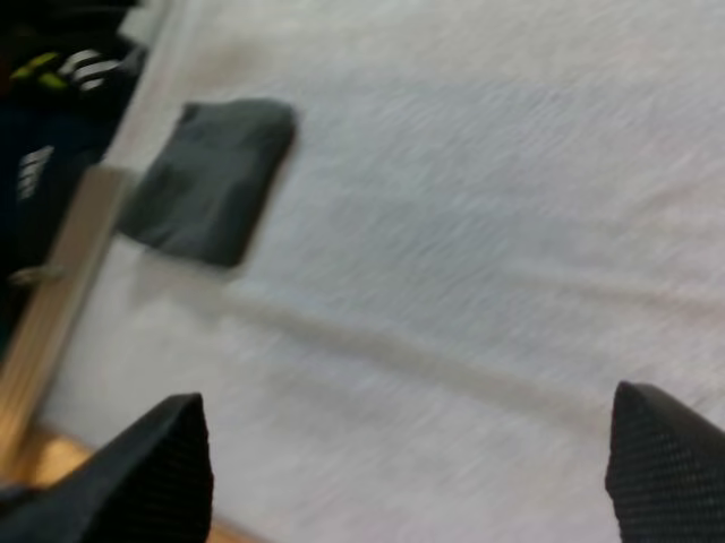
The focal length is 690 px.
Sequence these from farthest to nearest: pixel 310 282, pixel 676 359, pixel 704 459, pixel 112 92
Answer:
pixel 112 92, pixel 310 282, pixel 676 359, pixel 704 459

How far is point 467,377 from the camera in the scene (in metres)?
0.44

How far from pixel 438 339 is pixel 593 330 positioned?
101mm

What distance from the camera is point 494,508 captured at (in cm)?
40.1

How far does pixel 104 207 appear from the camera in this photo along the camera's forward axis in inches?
28.45

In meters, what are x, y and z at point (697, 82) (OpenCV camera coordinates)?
(0.197, -0.121, 0.420)

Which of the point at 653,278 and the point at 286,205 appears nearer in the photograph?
the point at 653,278

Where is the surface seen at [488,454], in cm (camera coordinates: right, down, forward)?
(7.1, 10.3, 41.3)

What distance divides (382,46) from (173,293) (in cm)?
28.4

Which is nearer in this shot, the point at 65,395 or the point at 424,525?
the point at 424,525

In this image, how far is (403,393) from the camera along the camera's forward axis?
0.46 metres

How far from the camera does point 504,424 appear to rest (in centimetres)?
41.4

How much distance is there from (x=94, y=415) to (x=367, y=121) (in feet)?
1.18

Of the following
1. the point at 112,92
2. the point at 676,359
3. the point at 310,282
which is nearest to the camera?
the point at 676,359

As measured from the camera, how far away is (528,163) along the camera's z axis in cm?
46.7

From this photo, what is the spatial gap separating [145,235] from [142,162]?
0.420 ft

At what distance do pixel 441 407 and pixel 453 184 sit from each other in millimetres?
161

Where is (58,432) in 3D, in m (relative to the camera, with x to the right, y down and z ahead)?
(-0.291, 0.141, 0.647)

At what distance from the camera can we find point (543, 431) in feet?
1.31

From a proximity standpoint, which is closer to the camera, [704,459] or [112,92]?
[704,459]

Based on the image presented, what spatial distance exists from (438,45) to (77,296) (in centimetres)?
43.2

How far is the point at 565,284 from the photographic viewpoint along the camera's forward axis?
423 millimetres

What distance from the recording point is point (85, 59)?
78.6 centimetres
